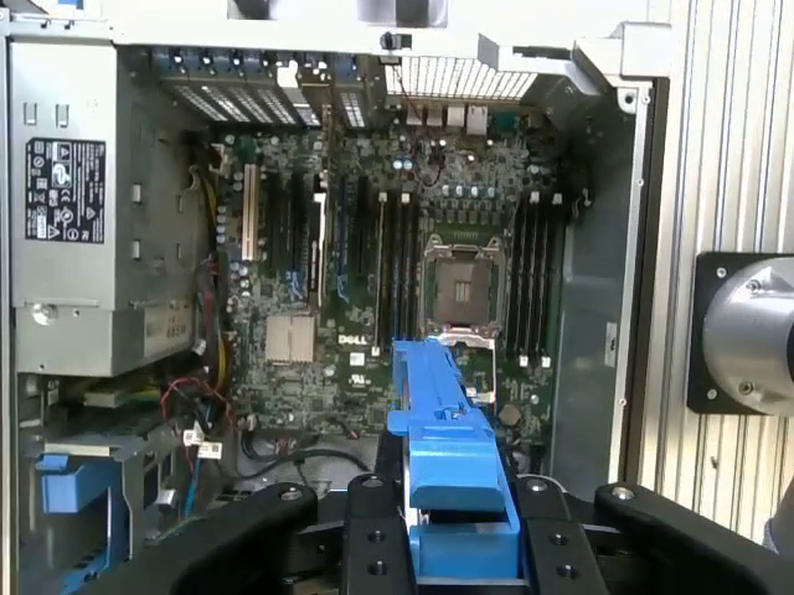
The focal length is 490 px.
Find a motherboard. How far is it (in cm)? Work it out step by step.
Pixel: (365, 241)
Edges: (229, 283), (559, 278)
Span in pixels = √((559 − 229)² + (283 − 278)²) = 330 px
True span ≈ 30.9 cm
Distance from the camera = focal length × true span ÷ span in pixels = 490 × 30.9 ÷ 330 = 45.9 cm
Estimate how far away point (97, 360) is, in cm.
31.4
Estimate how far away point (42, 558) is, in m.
0.35
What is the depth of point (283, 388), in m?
0.46
